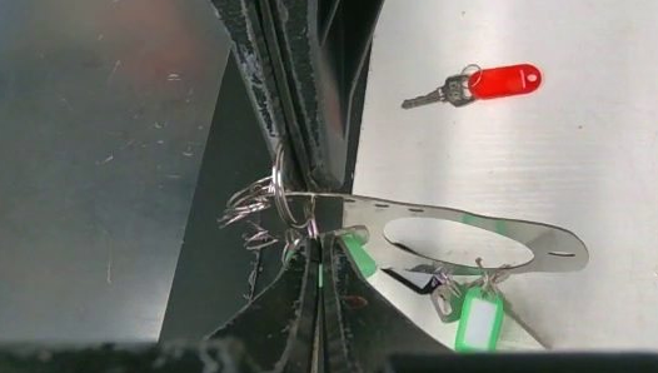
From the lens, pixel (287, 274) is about 113 mm away.
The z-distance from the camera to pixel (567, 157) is 342 mm.
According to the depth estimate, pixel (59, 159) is 480 mm from the camera.
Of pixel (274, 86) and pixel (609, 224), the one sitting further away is pixel (609, 224).
